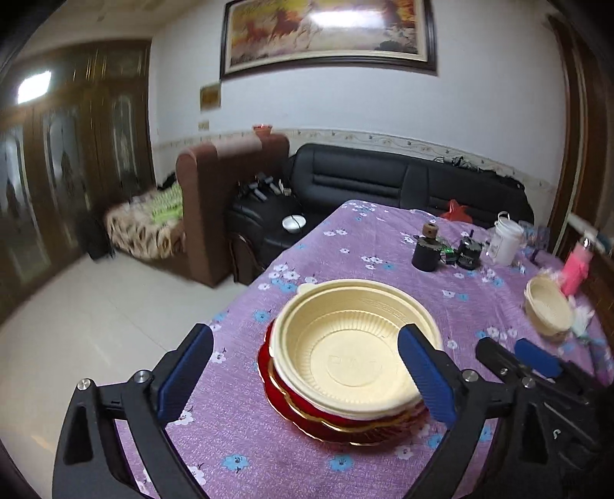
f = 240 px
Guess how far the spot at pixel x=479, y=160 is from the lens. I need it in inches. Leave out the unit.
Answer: 50.4
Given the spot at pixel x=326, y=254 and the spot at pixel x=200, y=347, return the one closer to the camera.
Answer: spot at pixel x=200, y=347
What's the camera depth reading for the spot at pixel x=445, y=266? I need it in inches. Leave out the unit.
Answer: 18.1
